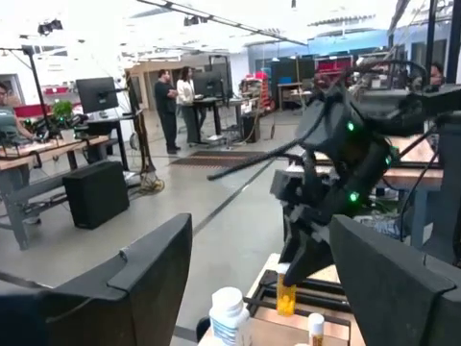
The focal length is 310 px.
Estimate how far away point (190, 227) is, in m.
0.103
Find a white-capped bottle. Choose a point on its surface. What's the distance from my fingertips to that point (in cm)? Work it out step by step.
Where the fingertips would meet: at (268, 229), depth ≈ 11.0 cm
White-capped bottle: at (230, 315), depth ≈ 40.6 cm
Forward = object depth − fingertip depth = 40.6 − 11.0 = 29.6 cm
Right of the fingertips ≈ -2.2 cm
Down from the fingertips ≈ 16.4 cm
Straight-line distance = √(forward² + right² + down²) = √(29.6² + (-2.2)² + 16.4²) = 33.9 cm
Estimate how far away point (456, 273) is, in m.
0.067
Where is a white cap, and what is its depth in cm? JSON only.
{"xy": [315, 318], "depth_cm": 38.5}
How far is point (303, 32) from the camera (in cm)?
571.3
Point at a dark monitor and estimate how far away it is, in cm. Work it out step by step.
Position in the image: (95, 87)
Opposite edges: (79, 97), (114, 90)
Size in the image = √((114 − 79)² + (97 − 90)²) = 36 px
True size ≈ 42.9 cm
Depth = focal length × true size / size in the image = 310 × 42.9 / 36 = 369.4 cm
